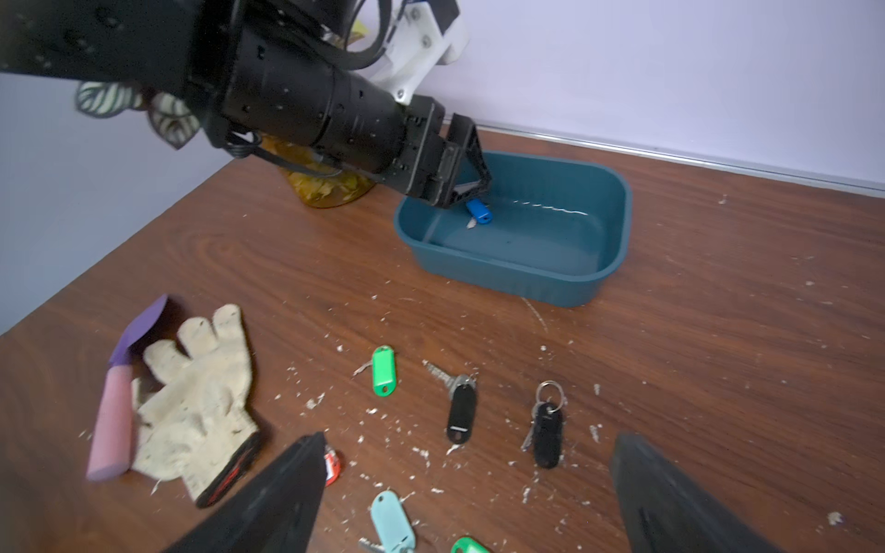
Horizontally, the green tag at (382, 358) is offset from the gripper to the left.
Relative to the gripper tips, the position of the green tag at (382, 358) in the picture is higher.
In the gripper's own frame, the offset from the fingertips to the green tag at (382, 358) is 7.8 cm left, 13.5 cm down and 20.0 cm forward.
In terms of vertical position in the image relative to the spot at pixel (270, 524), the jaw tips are further up.
